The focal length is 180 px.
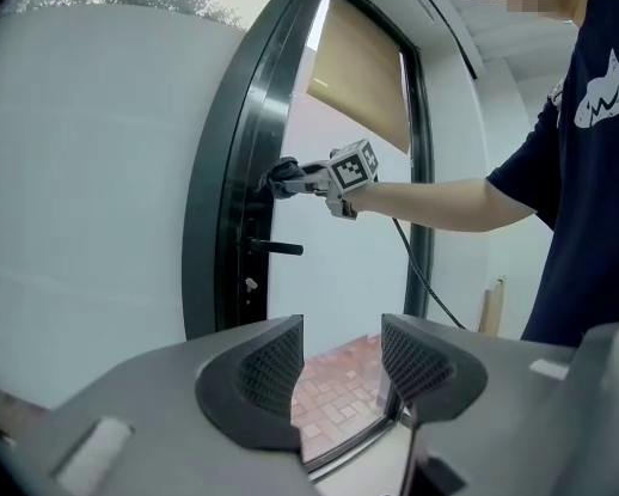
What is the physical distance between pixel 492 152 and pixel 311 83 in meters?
1.517

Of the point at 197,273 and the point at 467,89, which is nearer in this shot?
the point at 197,273

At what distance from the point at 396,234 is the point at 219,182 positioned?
0.707 m

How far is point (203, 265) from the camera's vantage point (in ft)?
1.092

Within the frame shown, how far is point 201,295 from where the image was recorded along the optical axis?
1.097ft

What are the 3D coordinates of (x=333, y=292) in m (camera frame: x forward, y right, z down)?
(0.579, 0.078, 0.145)

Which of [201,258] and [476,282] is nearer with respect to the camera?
[201,258]

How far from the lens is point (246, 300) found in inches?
16.31

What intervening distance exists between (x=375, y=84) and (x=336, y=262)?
0.803 meters

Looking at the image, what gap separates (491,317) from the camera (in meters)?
0.599

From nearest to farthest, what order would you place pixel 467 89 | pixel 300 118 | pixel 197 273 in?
pixel 197 273, pixel 300 118, pixel 467 89

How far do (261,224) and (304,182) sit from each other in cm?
15.1

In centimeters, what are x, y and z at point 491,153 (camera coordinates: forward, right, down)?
(87.2, 141.4, -74.0)

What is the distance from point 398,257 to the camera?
2.522 feet

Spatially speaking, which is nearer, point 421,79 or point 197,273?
point 197,273

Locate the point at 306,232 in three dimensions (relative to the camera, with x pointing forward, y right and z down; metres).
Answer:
(0.508, -0.009, -0.044)

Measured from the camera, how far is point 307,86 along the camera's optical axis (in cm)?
44.1

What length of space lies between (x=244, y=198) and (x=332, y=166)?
202 millimetres

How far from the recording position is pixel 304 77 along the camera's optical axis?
43.0 cm

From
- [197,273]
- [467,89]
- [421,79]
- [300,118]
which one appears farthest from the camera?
[421,79]

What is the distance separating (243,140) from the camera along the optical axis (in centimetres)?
34.9

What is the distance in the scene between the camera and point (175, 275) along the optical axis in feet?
1.137

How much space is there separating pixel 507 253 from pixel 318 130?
1522 millimetres
